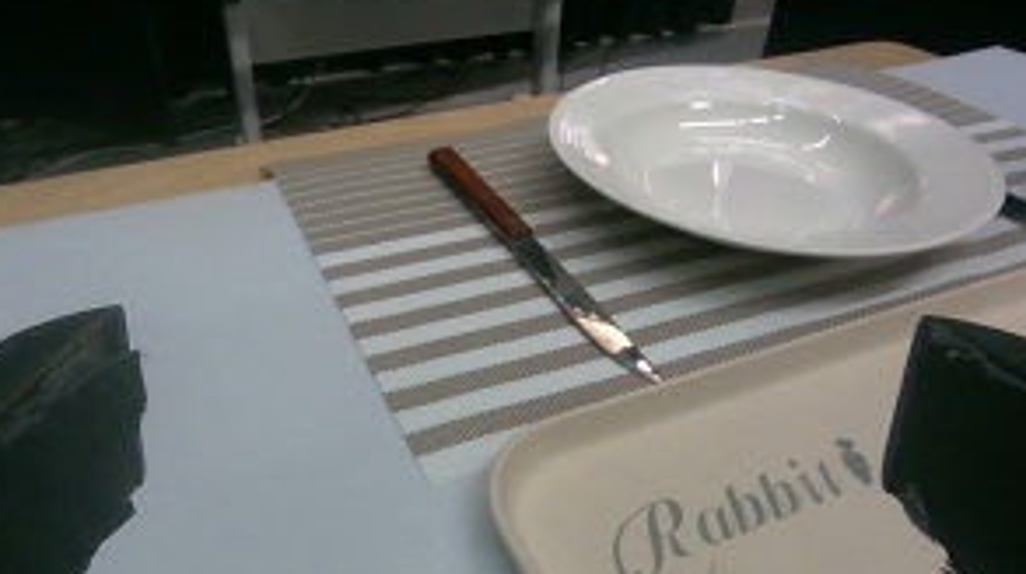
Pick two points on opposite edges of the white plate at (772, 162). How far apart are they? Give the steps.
Actual size ≈ 20.5 cm
Edge pixels: (550, 124), (999, 199)
Apparent size = sqrt((999 - 550)^2 + (199 - 124)^2) = 455 px
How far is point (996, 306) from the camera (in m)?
0.319
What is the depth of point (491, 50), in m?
2.334
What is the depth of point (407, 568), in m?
0.224
